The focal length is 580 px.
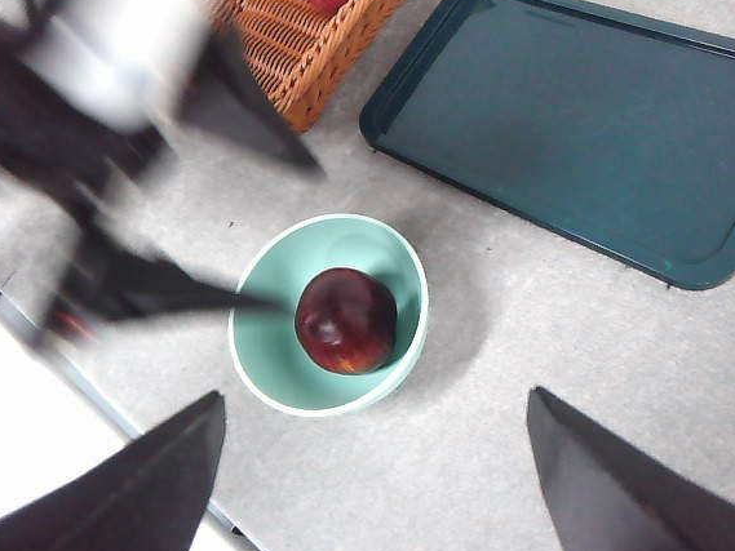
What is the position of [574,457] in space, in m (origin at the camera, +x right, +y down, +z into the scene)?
(0.034, 0.030, 0.097)

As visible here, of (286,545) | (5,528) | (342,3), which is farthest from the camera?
(342,3)

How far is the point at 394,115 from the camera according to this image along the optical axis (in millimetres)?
428

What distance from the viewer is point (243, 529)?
352 millimetres

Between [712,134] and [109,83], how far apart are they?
1.073 ft

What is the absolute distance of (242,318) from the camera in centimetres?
33.2

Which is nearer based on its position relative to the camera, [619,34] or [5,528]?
[5,528]

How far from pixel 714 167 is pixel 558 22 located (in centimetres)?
15.4

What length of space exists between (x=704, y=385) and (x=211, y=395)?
0.902 feet

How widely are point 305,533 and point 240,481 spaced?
5.4 cm

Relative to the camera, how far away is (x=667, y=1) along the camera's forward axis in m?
0.392

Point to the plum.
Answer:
(346,320)

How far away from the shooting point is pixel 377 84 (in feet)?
1.470

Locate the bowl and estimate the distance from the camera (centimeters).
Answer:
(260, 349), 33.6 centimeters

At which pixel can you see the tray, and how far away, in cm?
[585,115], 37.7 cm

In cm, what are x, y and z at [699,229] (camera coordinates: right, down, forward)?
(18.7, -2.6, 32.6)

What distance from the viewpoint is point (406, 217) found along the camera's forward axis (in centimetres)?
39.6

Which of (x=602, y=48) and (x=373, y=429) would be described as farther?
(x=602, y=48)

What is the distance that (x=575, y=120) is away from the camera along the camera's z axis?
378mm

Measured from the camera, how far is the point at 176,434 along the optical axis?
101 millimetres
